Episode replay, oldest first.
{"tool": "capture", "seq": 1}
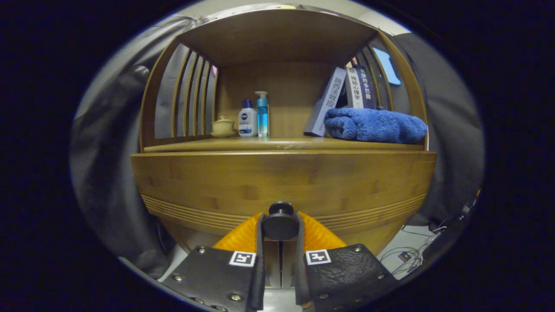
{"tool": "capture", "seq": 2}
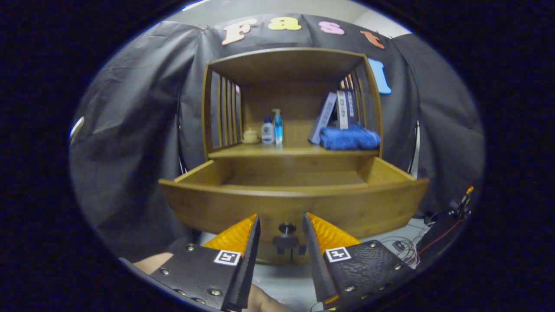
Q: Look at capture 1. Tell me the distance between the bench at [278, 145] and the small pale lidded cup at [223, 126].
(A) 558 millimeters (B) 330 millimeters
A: (B)
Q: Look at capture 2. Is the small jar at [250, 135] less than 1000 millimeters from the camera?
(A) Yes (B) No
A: (A)
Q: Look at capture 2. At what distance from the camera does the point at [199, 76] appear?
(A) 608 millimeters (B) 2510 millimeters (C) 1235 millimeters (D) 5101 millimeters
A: (A)
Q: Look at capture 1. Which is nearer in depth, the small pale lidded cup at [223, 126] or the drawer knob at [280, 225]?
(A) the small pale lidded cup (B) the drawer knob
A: (B)
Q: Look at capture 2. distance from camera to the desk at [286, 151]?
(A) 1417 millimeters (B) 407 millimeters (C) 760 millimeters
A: (B)
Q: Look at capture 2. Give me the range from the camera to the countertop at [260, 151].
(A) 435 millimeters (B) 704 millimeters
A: (A)
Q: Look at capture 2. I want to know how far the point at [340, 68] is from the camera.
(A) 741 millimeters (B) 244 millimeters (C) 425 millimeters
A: (C)
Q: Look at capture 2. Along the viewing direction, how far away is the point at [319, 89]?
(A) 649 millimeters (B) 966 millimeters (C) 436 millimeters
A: (A)
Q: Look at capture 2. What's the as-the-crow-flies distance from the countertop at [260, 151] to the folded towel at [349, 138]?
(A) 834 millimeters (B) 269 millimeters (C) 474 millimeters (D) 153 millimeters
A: (B)
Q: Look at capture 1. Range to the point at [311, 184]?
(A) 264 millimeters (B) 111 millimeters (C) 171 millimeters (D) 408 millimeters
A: (C)
